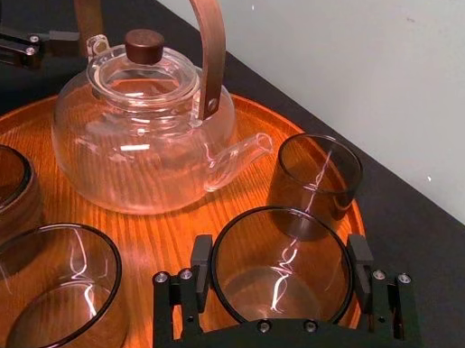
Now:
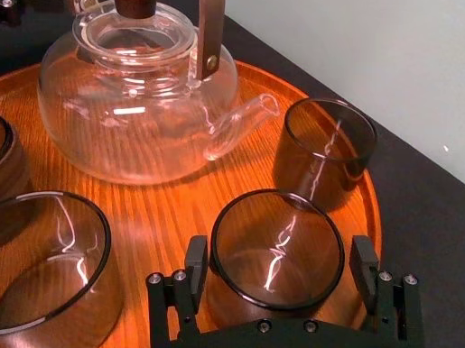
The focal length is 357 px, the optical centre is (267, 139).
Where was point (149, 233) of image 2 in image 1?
[152, 259]
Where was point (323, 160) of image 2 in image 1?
[314, 191]
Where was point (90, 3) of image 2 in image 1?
[102, 47]
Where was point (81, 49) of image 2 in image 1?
[94, 90]
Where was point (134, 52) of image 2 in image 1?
[142, 95]
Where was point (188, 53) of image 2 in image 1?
[191, 95]
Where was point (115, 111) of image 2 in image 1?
[122, 147]
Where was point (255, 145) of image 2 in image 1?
[251, 176]
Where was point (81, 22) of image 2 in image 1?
[94, 65]
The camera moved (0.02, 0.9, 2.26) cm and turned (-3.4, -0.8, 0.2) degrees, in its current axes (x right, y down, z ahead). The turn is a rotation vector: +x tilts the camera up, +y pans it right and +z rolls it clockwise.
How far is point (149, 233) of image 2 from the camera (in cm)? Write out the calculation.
In image 1: (152, 259)
Lens distortion: small
Corrected for the turn = (152, 259) rotated by (3.4, 0.8, -0.2) degrees = (160, 236)
Parallax in x = 160 - 149 = 11 px
Pixels from centre = 160 - 267 = -107 px
Depth = (focal length * move right - pixels from centre * move ahead) / parallax = (357 * 0.02 - (-107) * 2.26) / 11 = (7.14 - (-241.82)) / 11 = 248.96 / 11 = 22.6 cm
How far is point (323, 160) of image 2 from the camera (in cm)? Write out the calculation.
In image 1: (314, 191)
Lens distortion: small
Corrected for the turn = (314, 191) rotated by (3.4, 0.8, -0.2) degrees = (319, 169)
Parallax in y = 169 - 160 = 9 px, too small to triangulate
Estimated depth: about 23.3 cm
